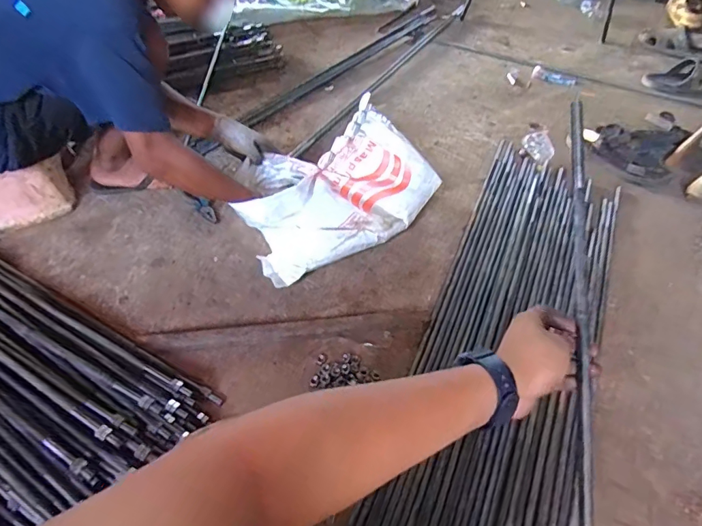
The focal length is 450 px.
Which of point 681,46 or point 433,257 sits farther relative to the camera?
point 681,46

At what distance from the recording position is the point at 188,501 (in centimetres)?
24.1

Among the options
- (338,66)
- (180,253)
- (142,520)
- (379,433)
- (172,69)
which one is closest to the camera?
(142,520)

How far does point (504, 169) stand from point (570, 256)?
32.9 centimetres

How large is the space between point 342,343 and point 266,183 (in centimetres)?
42.4

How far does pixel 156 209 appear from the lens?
43.85 inches

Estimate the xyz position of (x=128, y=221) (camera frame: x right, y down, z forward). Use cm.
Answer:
(-53.9, -10.2, 109.6)

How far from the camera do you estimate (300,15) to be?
5.773 ft

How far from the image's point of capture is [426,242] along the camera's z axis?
107.9 cm

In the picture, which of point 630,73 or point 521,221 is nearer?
point 521,221

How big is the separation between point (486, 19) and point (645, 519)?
5.903 ft

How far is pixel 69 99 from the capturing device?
0.86 metres

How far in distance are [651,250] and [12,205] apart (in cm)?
150.5

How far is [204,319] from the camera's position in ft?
3.07

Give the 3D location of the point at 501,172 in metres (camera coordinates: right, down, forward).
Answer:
(0.417, -0.251, 1.249)

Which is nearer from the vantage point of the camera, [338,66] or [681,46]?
[338,66]

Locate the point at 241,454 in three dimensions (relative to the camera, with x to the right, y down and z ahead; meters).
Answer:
(-0.063, 0.111, 0.263)

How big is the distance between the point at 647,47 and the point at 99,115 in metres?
1.93

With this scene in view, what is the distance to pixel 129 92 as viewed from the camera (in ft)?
2.91

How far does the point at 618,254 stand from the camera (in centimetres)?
107.5

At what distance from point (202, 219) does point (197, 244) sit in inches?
2.98

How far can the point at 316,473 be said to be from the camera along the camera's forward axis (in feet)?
0.92

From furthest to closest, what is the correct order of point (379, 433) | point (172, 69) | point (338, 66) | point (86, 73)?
1. point (338, 66)
2. point (172, 69)
3. point (86, 73)
4. point (379, 433)
